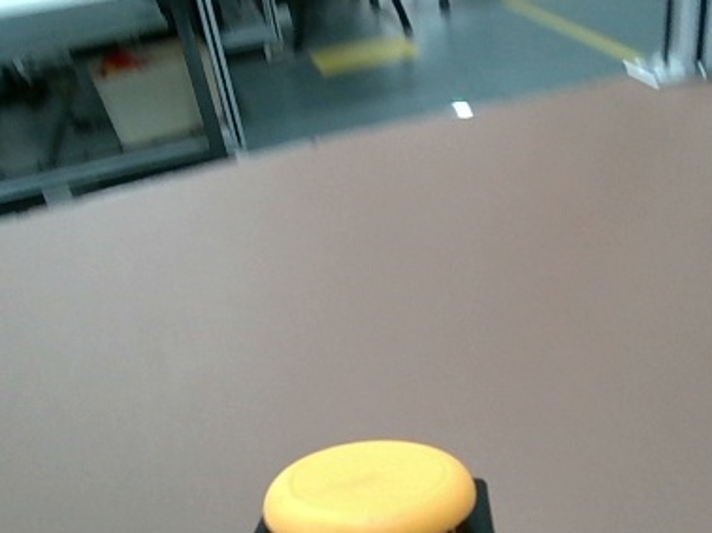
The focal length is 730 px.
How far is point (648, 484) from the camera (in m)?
0.289
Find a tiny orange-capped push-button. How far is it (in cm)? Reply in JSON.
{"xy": [370, 507], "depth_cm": 11.9}
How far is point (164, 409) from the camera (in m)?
0.351
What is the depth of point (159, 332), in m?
0.402
